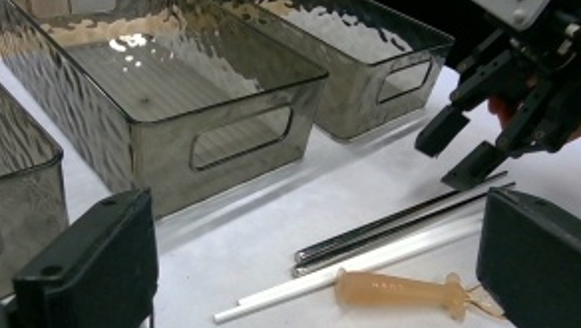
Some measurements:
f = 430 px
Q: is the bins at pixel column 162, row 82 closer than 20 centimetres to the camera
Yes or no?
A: No.
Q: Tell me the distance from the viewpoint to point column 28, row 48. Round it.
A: The depth is 31 centimetres.
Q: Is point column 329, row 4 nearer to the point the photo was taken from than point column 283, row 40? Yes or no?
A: No.
